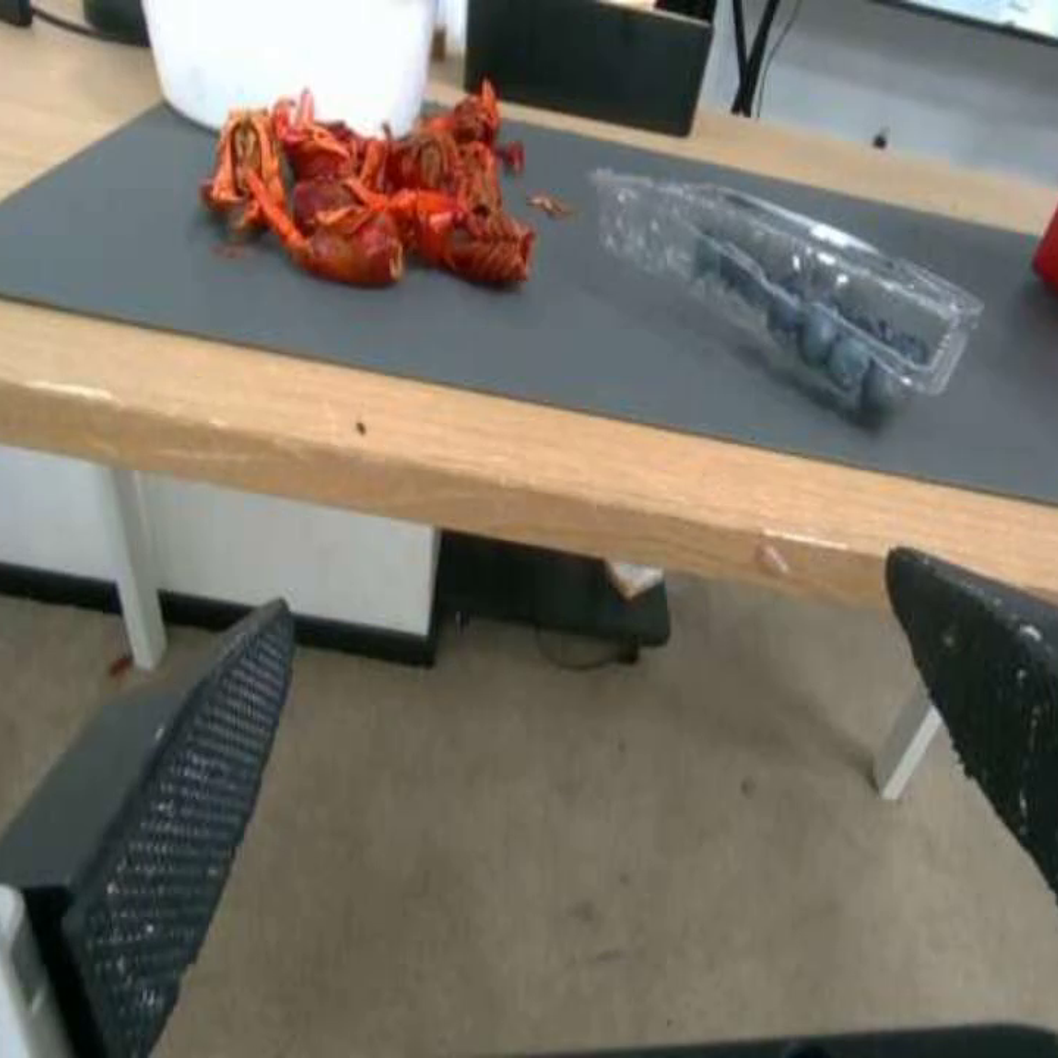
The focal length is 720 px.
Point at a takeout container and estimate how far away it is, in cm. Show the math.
Pixel: (229, 53)
Opposite edges: (156, 67), (426, 67)
Span in the image = 426 - 156 = 270 px
Real span ≈ 18.4 cm
Depth = focal length × real span / span in the image = 720 × 18.4 / 270 = 49.1 cm
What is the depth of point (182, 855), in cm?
8.2
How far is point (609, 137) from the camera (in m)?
0.656
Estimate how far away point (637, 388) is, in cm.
33.8
